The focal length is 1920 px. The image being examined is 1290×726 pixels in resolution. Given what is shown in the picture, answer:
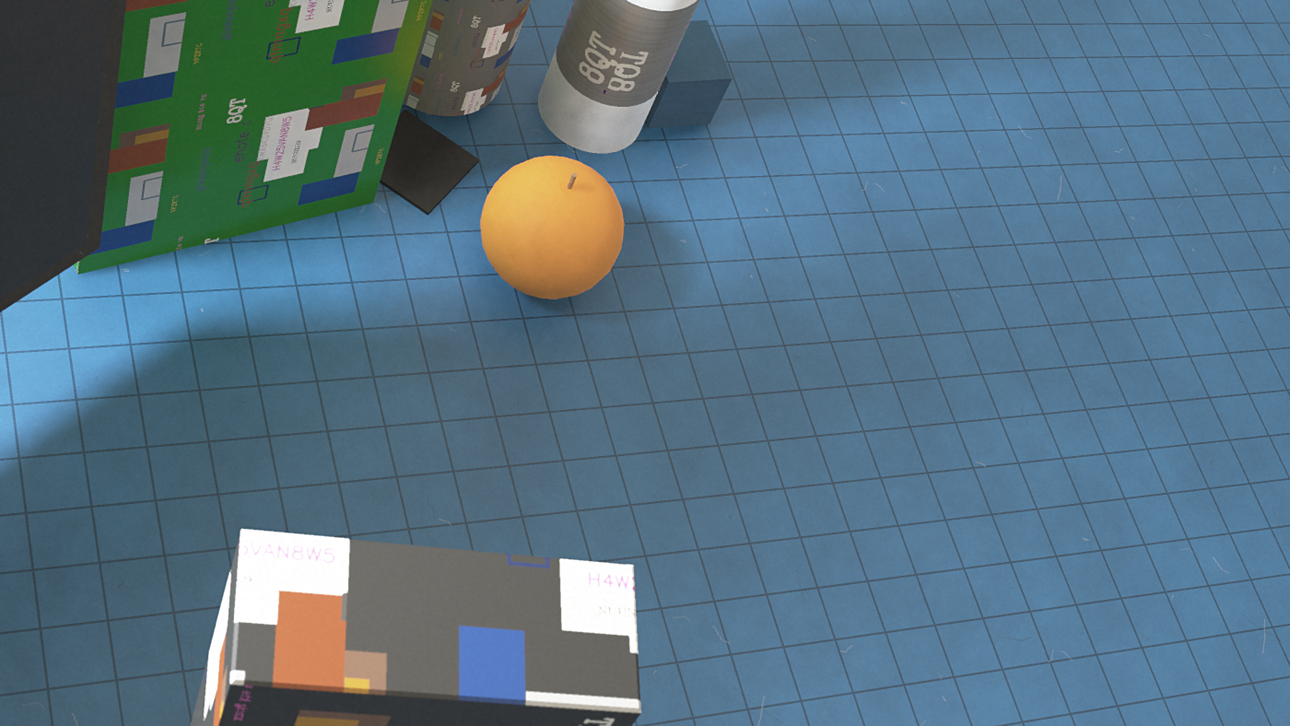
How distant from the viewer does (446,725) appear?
0.42 metres

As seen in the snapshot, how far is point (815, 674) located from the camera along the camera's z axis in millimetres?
913

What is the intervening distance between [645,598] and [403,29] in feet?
0.95

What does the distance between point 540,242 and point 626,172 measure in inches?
5.09

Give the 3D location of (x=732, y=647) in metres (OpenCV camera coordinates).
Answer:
(0.041, 0.135, 0.908)

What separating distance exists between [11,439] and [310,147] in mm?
194

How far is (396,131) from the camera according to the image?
101.6 centimetres

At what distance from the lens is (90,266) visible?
2.995 ft

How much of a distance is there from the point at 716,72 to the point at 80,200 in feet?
1.29

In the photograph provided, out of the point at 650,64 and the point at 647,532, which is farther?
the point at 650,64

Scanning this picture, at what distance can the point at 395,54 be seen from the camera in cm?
88.8

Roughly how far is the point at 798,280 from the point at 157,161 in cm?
35.5

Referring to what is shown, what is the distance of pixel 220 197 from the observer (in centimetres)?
91.7

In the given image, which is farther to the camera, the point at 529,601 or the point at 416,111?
the point at 416,111

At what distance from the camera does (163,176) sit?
88.0 cm

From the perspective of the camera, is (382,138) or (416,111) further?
(416,111)

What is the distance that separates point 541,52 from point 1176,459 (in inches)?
16.51

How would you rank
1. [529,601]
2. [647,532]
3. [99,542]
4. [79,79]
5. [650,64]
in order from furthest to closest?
[650,64] → [647,532] → [99,542] → [79,79] → [529,601]

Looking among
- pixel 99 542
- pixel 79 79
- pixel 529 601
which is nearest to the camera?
pixel 529 601

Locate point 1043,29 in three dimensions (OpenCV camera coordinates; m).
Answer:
(0.253, -0.212, 1.219)

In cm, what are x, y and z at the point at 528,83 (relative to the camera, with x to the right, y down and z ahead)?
(-6.5, -15.5, 106.5)

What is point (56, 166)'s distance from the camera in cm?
75.3

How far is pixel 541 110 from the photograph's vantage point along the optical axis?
3.456 feet
